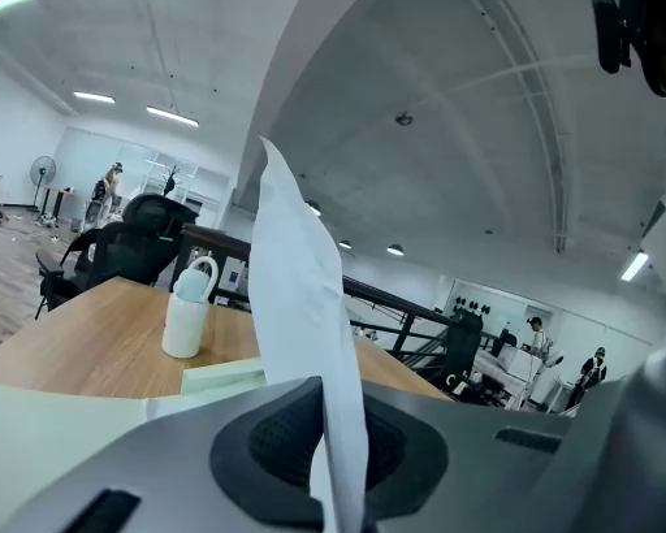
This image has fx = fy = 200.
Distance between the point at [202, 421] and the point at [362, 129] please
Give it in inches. Somewhere around 140.6 in.
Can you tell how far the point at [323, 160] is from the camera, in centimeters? That's 384.8 cm.
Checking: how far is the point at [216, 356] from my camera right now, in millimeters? Estimated at 378 mm.
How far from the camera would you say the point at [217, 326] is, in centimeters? The point at [217, 326] sits about 51.0 cm away.
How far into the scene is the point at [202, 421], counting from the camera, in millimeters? The camera is 51 mm from the point at [202, 421].
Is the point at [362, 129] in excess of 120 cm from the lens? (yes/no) yes
